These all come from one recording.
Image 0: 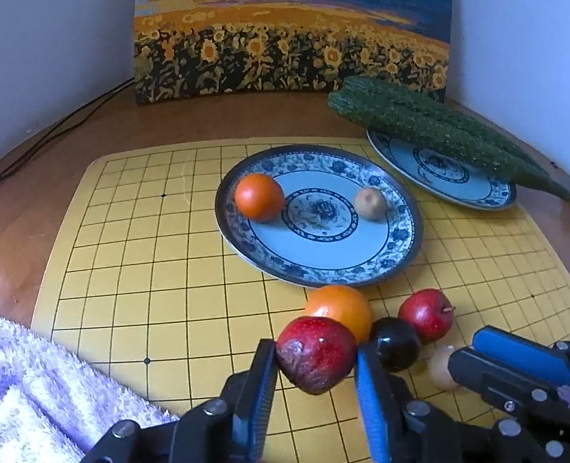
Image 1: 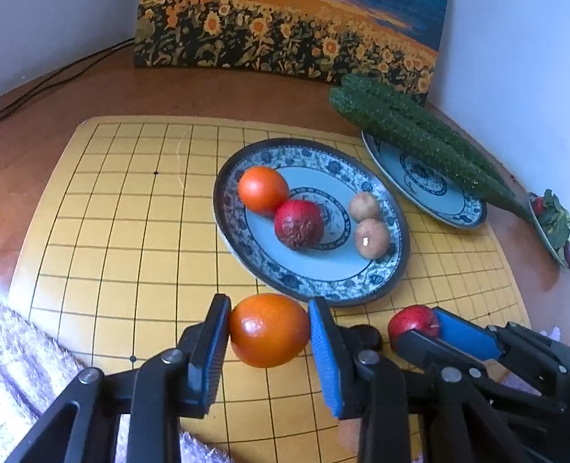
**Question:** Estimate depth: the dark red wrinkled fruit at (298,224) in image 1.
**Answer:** 16.2 cm

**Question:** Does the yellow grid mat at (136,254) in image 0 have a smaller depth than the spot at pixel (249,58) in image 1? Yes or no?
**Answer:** yes

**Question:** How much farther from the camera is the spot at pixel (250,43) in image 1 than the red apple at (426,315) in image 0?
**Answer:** 17.2 cm

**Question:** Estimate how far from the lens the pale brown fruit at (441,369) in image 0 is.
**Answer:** 12.8 cm

